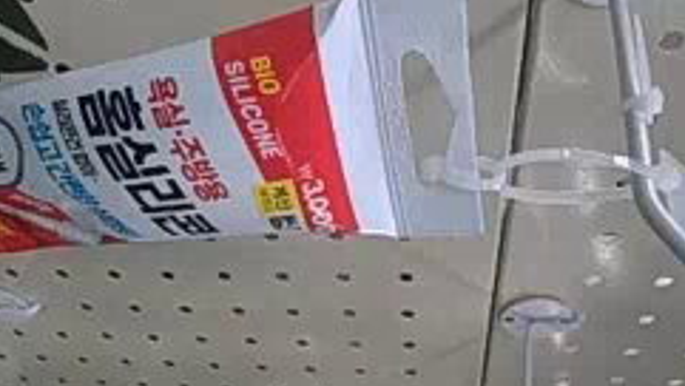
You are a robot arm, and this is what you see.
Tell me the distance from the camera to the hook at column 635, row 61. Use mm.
138
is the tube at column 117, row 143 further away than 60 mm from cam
yes
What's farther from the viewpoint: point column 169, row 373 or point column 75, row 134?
point column 169, row 373
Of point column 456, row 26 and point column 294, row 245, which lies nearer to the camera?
point column 456, row 26
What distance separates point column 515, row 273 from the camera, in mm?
272
